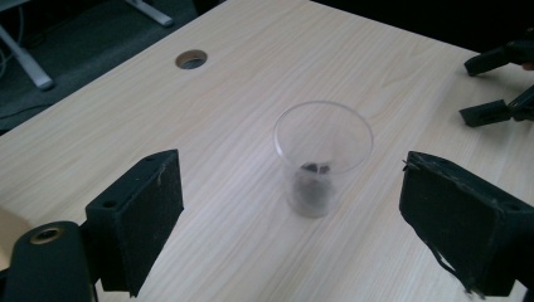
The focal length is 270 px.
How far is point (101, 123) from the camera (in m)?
0.35
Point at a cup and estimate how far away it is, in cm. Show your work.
Position in the image: (323, 135)
Opposite edges: (286, 195), (343, 106)
Apparent span = √((343 - 286)² + (195 - 106)²) = 106 px
Physical span ≈ 9.2 cm
Distance from the camera = focal length · physical span / apparent span = 270 · 9.2 / 106 = 23.4 cm
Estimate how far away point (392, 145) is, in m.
0.31
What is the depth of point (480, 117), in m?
0.29
